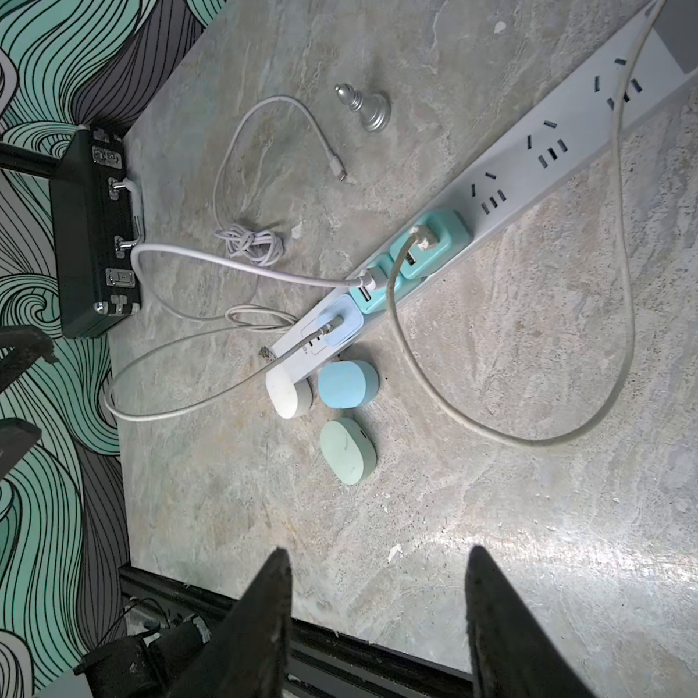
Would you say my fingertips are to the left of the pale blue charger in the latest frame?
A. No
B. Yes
A
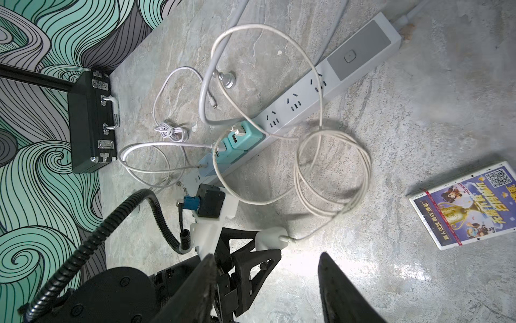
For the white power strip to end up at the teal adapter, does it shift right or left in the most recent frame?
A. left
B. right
A
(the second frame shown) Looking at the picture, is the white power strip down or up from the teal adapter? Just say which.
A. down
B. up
B
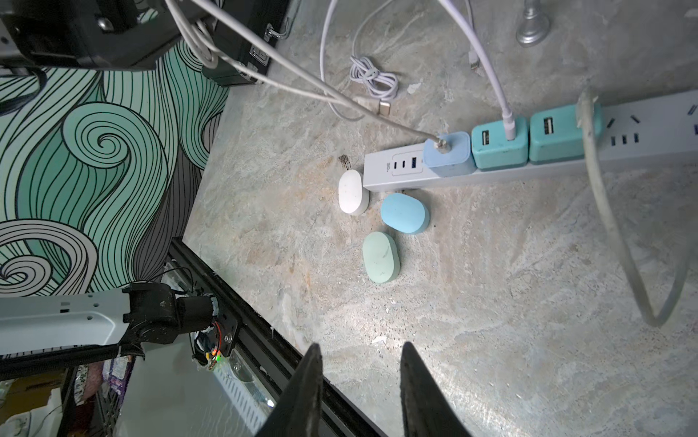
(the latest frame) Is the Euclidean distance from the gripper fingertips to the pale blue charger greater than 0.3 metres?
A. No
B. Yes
A
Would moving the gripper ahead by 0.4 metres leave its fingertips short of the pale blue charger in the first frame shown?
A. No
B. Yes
A
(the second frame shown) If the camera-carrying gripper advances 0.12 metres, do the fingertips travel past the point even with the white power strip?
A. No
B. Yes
A
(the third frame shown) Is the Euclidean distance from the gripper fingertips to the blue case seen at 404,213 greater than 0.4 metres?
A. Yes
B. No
B
